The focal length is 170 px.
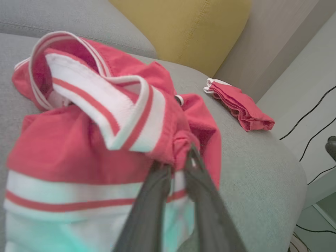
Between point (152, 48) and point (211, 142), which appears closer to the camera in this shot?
point (211, 142)

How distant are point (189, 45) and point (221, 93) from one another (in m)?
0.39

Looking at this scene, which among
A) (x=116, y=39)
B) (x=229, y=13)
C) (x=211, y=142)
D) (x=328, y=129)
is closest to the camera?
(x=211, y=142)

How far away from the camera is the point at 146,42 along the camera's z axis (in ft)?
2.16

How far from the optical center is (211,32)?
67.9 centimetres

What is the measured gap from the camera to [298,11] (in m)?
0.61

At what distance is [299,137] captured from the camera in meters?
0.86

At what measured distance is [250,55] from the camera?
0.75 metres

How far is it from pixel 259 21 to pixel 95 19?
0.64 metres

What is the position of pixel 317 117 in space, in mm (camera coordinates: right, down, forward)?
(743, -41, 801)

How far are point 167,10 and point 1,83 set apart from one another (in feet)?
2.02

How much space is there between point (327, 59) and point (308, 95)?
17.8 cm

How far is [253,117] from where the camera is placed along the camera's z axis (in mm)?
349

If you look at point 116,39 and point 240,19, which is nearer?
point 116,39

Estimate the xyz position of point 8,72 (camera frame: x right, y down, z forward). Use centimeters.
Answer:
(-17.5, -5.9, 19.2)

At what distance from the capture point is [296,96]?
85.1cm

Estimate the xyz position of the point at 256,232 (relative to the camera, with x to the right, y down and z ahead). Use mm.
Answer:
(107, 128, 191)

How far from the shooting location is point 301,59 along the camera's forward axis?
0.81 metres

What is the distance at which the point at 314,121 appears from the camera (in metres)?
0.81

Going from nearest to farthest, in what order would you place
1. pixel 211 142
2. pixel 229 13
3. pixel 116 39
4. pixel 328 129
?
pixel 211 142 → pixel 116 39 → pixel 229 13 → pixel 328 129

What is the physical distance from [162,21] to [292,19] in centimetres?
49.7

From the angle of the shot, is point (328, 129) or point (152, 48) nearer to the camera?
point (152, 48)

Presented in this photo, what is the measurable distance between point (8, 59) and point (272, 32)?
0.83 meters
